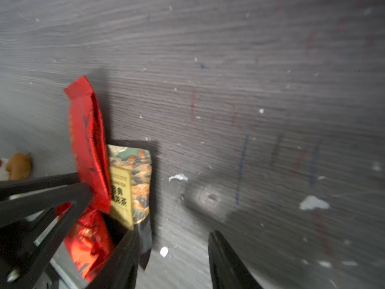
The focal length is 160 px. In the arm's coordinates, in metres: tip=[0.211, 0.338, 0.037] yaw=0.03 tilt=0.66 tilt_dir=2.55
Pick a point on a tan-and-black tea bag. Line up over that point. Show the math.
Tan-and-black tea bag: pixel (134, 180)
Spot straight below the gripper: (195, 220)
Error right in the picture ≈ -0.044 m
Error up in the picture ≈ 0.023 m
Picture right, in the arm's axes = (cos(yaw), sin(yaw)) = (cos(0.03), sin(0.03)) = (1.000, 0.030)
Picture up, in the arm's axes = (-sin(yaw), cos(yaw)) = (-0.030, 1.000)
Move = error right * picture right + error up * picture up = -0.044 * (1.000, 0.030) + 0.023 * (-0.030, 1.000) = (-0.045, 0.022) m
New position = tip + move = (0.211, 0.338) + (-0.045, 0.022) = (0.166, 0.360) m
Distance to move = sqrt((-0.045)^2 + 0.022^2) = 0.050 m
Lined up to begin with (within 0.02 m)? 0.050 >= 0.02, so no
